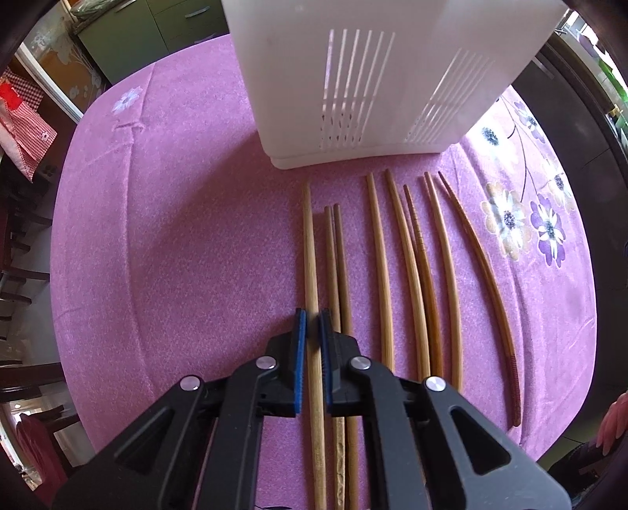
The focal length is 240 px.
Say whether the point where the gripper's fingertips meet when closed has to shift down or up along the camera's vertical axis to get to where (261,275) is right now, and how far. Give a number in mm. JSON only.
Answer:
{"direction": "up", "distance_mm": 25}

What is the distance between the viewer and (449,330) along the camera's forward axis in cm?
13.0

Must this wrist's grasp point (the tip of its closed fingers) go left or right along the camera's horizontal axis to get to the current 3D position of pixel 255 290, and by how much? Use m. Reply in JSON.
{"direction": "left", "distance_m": 0.031}

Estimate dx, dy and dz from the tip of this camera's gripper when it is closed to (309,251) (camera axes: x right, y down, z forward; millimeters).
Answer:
(-1, -38, 4)

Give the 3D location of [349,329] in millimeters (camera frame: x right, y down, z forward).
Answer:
(21, 39, 128)

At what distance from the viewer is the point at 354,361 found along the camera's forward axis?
0.260 ft

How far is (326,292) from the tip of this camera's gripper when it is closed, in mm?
18

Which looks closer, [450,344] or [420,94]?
[420,94]

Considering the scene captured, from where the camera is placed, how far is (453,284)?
0.428ft

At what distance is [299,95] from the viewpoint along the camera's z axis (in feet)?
0.271

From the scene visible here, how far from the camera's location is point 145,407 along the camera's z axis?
4.52 inches

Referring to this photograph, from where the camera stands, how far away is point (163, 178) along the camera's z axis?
0.144 m

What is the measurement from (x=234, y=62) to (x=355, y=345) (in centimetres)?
25.5

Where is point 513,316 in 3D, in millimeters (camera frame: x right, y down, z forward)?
(154, 44, 130)

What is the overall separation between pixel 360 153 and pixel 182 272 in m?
0.132

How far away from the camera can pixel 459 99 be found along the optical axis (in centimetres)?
8.7

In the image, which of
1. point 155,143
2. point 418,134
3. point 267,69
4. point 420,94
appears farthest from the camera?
point 155,143

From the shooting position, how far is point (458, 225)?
0.467 ft

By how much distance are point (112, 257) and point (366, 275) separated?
0.178m

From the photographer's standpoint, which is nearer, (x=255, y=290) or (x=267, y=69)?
(x=267, y=69)

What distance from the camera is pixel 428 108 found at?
0.097 metres

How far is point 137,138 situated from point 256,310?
0.603ft

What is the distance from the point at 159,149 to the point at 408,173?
7.38 inches

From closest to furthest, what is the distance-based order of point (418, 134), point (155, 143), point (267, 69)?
point (267, 69)
point (418, 134)
point (155, 143)

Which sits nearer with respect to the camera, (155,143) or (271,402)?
(271,402)

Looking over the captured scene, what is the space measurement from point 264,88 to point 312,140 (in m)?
0.046

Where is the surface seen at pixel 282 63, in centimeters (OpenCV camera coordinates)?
(-1.0, -6.8, 6.4)
